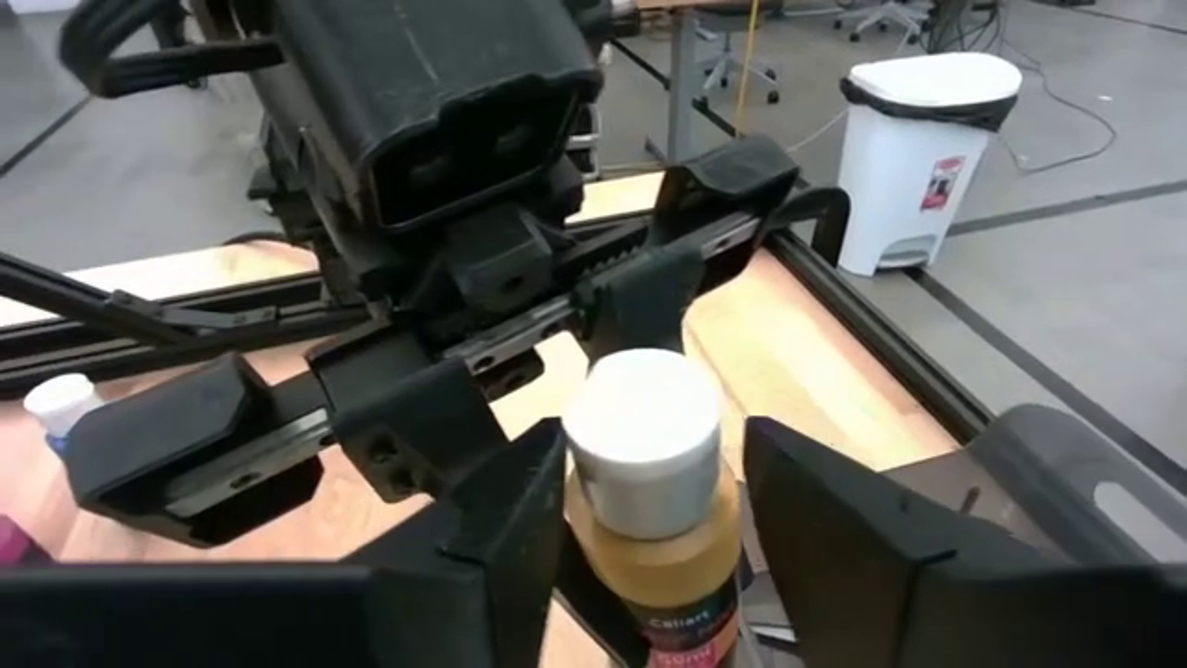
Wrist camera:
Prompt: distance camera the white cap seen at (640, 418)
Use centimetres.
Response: 9.3 cm

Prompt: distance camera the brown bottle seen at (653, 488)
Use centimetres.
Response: 9.1 cm

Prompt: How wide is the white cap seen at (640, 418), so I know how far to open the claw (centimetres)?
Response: 2.3 cm

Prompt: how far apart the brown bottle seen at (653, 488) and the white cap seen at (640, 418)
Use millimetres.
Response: 11 mm

